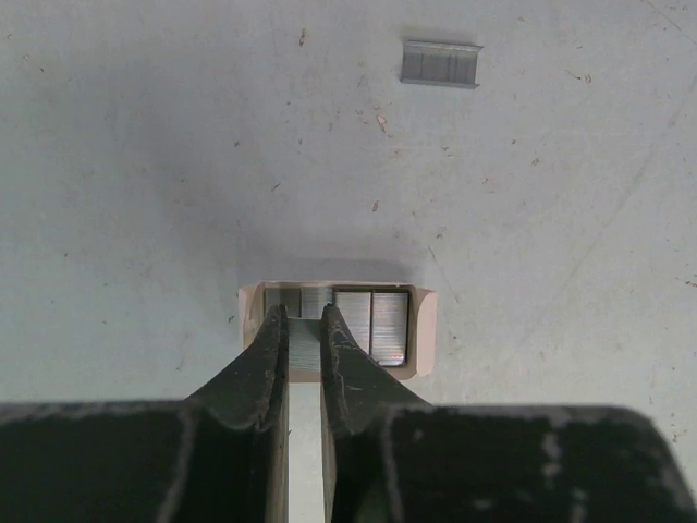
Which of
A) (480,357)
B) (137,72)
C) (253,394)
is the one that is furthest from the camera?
(480,357)

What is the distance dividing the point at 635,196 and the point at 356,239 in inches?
4.05

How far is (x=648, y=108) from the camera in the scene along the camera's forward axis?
0.175m

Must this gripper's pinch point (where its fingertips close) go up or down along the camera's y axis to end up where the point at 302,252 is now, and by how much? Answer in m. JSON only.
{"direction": "up", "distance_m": 0.022}

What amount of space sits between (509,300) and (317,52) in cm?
11.2

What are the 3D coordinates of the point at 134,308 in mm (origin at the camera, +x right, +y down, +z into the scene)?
(-77, 17, 162)

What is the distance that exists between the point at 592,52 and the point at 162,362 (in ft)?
0.619

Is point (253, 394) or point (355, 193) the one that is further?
point (355, 193)

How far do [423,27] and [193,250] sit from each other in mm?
111

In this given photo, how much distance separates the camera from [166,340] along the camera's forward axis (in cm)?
16.4

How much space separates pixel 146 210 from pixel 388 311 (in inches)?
3.62

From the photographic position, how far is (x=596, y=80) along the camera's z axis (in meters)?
0.172

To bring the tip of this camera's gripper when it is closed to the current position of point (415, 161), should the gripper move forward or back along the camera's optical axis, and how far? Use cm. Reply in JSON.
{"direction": "forward", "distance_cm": 1.9}

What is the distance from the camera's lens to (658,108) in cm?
17.5

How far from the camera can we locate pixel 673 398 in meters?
0.188

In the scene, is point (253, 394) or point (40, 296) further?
point (40, 296)

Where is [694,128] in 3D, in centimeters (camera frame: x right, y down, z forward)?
(12.4, -4.8, 17.7)

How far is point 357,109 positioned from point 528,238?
0.253 feet

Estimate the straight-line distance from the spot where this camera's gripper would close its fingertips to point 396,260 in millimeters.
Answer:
42

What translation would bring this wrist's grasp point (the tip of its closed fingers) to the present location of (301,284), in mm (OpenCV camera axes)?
(-3, -10, 14)

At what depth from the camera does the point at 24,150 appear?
15.2 cm

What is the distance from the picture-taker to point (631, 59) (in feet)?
0.566

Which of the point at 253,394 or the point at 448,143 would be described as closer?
the point at 253,394

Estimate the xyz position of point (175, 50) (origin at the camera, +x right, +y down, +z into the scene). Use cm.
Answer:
(-5.9, -7.2, 15.5)

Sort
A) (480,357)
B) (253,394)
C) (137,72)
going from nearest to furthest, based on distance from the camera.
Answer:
(253,394)
(137,72)
(480,357)

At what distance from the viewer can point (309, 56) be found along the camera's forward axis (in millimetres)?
160

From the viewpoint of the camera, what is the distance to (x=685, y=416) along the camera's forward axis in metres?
0.189
